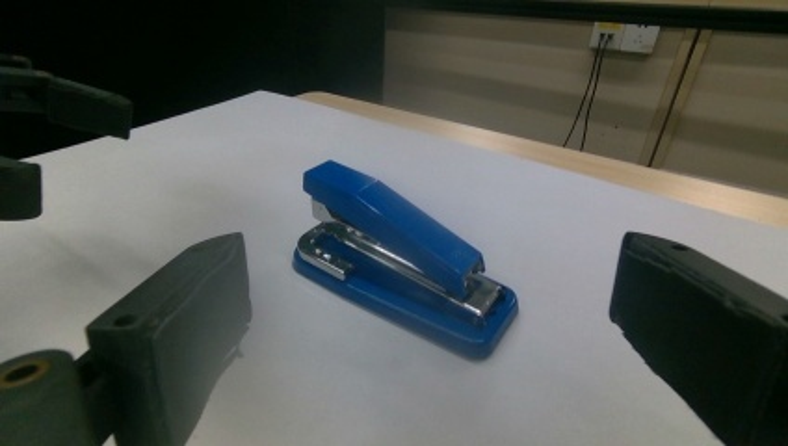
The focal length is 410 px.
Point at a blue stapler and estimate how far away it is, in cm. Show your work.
Pixel: (378, 253)
Edges: (314, 215), (514, 315)
Size in the image = sqrt((514 - 314)^2 + (315 - 215)^2) = 224 px
Real size: about 12.9 cm
Distance from the camera = focal length * real size / size in the image = 410 * 12.9 / 224 = 23.6 cm
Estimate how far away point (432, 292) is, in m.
0.21
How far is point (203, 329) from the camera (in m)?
0.07
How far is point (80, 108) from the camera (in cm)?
21.9
